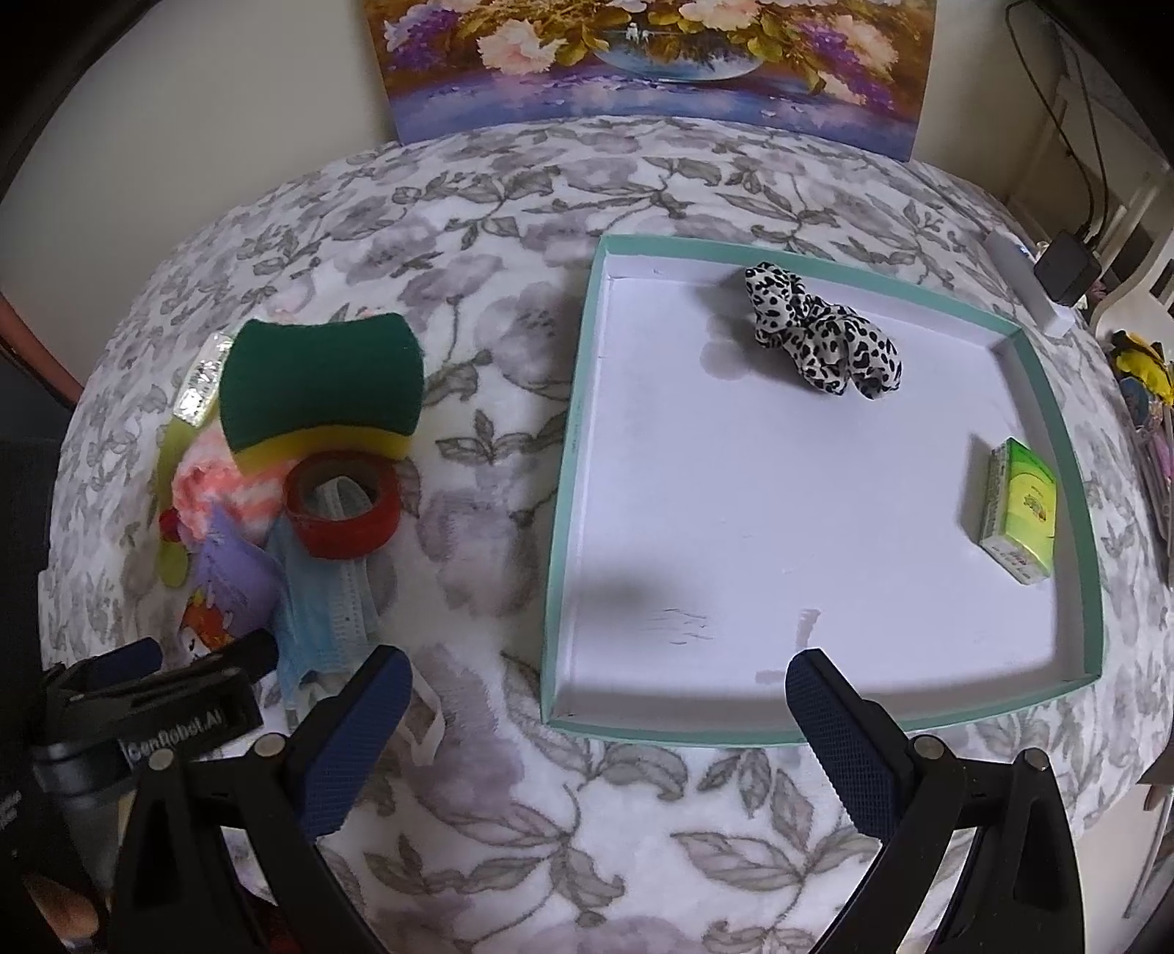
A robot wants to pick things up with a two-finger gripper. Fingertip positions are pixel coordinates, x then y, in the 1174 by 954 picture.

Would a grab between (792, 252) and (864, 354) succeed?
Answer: No

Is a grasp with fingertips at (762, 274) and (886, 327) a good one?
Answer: No

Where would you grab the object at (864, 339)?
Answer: [[812, 393], [814, 284]]

